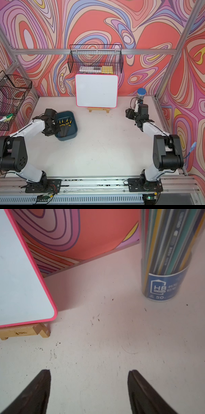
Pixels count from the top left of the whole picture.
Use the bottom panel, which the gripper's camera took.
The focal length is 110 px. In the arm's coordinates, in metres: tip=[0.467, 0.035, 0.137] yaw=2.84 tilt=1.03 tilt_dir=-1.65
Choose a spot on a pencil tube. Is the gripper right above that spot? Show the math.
Pencil tube: pixel (166, 253)
Spot straight below the gripper: (117, 379)
Offset right in the image: about 0.092 m
Offset up in the image: about 0.127 m
Image right, in the arm's axes = (cos(yaw), sin(yaw)) = (cos(2.84), sin(2.84)) = (-0.955, 0.297)
Image up, in the arm's axes = (-sin(yaw), cos(yaw)) = (-0.297, -0.955)
Move = offset right * image right + offset up * image up = 0.092 * (-0.955, 0.297) + 0.127 * (-0.297, -0.955) = (-0.126, -0.094) m
Target = tip + move = (0.467, 0.035) + (-0.126, -0.094) = (0.341, -0.059) m
Length of the move = sqrt((-0.126)^2 + (-0.094)^2) = 0.157 m
Lined up (within 0.02 m)? 0.157 >= 0.02, so no
